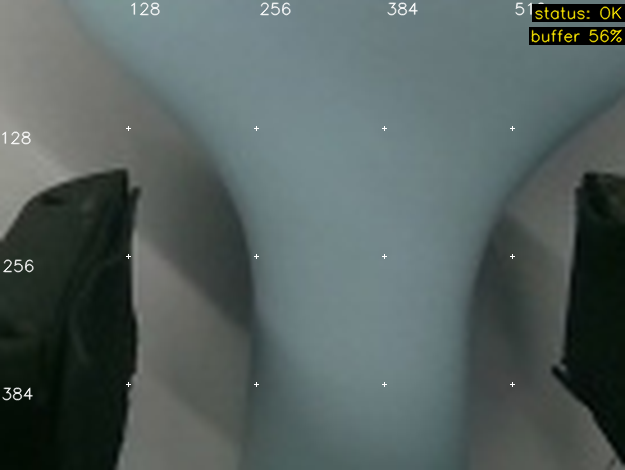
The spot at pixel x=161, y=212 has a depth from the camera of 0.118 m.
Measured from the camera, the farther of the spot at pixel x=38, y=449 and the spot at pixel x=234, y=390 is the spot at pixel x=234, y=390.
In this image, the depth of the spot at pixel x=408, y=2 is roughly 0.084 m.
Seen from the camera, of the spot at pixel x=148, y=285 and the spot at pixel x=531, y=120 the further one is the spot at pixel x=148, y=285.
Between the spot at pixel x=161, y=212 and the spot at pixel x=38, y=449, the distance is 0.054 m.
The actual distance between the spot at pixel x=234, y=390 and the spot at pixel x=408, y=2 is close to 0.054 m.
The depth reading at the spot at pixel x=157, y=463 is 0.118 m.
